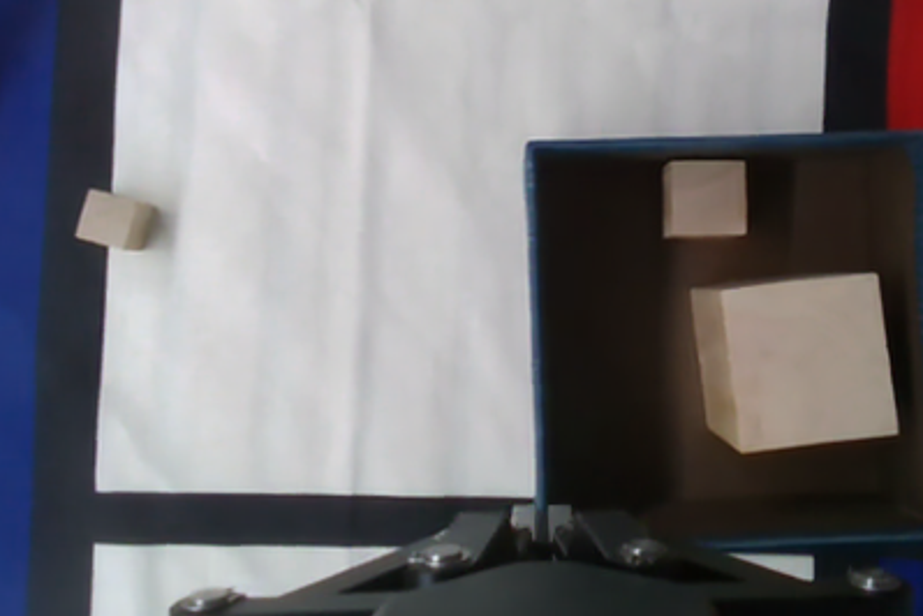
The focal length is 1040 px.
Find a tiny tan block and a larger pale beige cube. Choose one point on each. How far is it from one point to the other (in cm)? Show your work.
Tiny tan block: at (702, 184), depth ≈ 41.0 cm
Larger pale beige cube: at (789, 334), depth ≈ 37.8 cm
Offset in the image plane ≈ 6.2 cm
Depth offset = 41.0 - 37.8 = 3.2 cm
Distance = √(offset in the image plane² + depth offset²) = √(6.2² + 3.2²) = 7.0 cm
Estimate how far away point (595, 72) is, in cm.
44.1
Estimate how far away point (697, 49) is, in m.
0.444
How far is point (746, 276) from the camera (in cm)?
43.9
